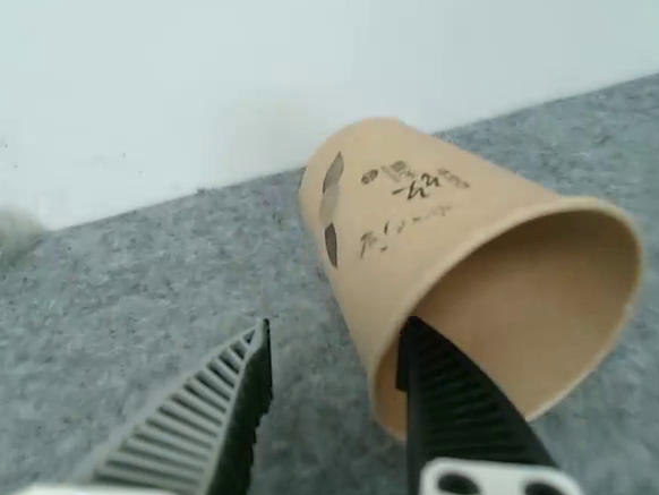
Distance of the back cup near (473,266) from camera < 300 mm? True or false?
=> true
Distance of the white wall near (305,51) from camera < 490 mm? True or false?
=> true
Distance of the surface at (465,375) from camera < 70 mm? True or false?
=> false
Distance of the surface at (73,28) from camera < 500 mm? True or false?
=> true
